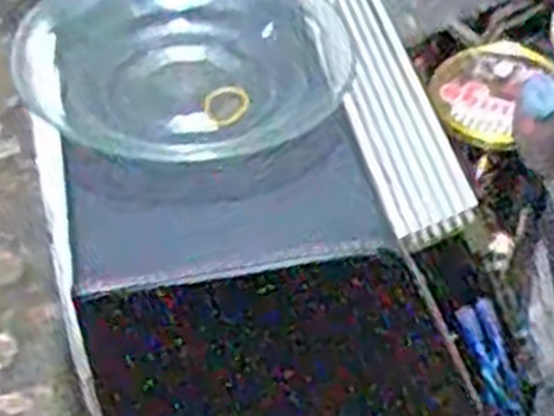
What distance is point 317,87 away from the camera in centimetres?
61.6

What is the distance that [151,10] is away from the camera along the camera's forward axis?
27.99 inches

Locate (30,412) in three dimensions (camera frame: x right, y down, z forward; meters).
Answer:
(-0.242, 0.202, 0.988)

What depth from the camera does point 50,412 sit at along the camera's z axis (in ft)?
3.23

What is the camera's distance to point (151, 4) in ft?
2.33

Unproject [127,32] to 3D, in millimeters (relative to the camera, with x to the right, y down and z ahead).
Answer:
(-100, -117, 698)

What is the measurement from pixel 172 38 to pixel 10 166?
0.62 meters

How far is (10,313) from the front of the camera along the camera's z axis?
1062mm

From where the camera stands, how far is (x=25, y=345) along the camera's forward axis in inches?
40.71

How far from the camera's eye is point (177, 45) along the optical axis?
0.70m

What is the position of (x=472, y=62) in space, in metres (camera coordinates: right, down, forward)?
(0.210, -0.154, 1.080)

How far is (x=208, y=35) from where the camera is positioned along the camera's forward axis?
0.70 metres

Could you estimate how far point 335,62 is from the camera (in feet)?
2.08
